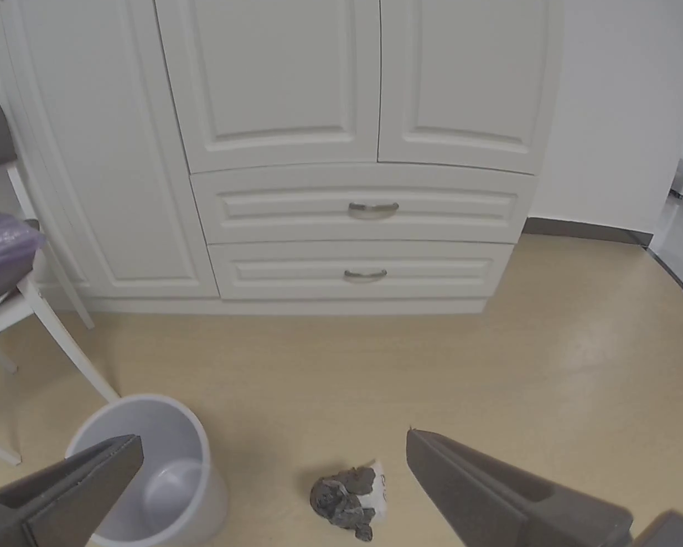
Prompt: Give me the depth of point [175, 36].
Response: 15.1 inches

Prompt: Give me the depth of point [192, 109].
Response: 18.6 inches

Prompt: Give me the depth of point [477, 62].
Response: 18.9 inches

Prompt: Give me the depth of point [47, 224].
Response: 21.2 inches

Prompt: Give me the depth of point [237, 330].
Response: 30.7 inches

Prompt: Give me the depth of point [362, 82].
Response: 19.4 inches

